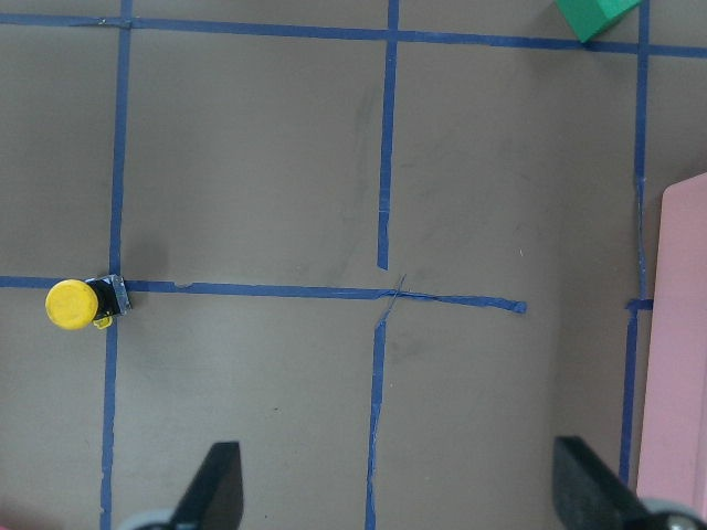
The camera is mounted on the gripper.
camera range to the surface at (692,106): 47.5 cm.
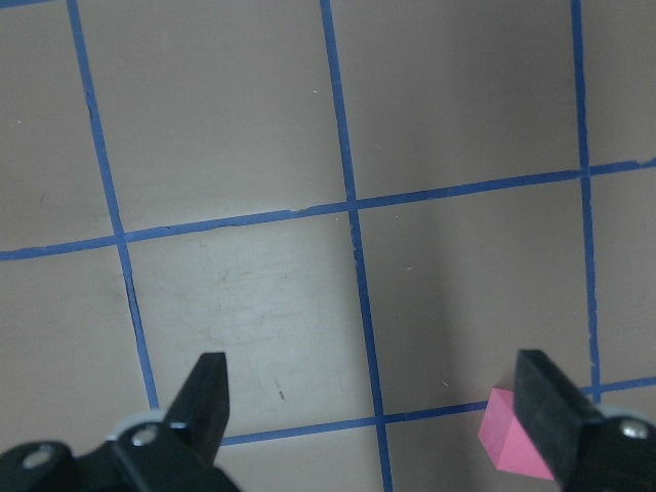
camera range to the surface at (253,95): 46.7 cm.
